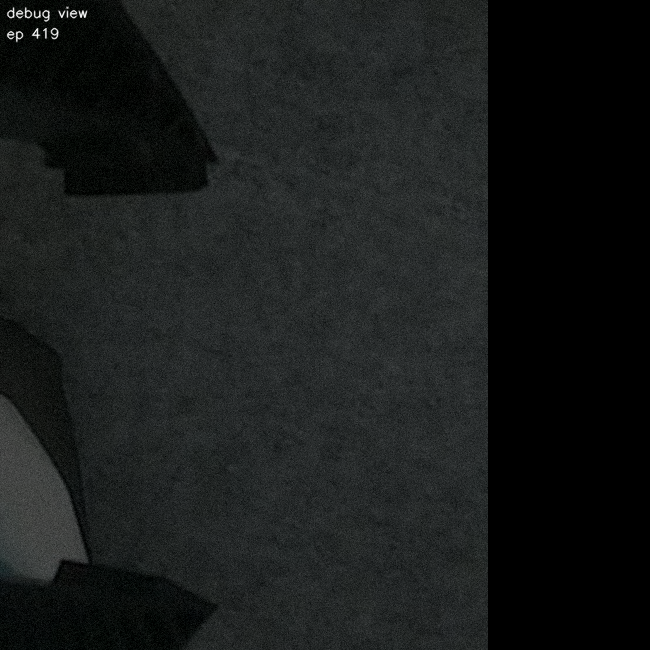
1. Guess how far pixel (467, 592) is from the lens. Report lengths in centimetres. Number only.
29.4
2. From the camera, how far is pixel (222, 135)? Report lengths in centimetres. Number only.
27.8
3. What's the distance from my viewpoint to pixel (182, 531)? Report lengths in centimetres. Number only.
30.7
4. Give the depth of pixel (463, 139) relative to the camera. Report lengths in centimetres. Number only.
26.5
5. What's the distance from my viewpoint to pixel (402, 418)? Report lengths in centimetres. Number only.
28.5
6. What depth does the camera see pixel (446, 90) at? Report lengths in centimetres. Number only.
26.3
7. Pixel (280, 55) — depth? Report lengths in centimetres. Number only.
27.0
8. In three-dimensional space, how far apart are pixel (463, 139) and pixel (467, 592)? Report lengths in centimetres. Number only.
12.4
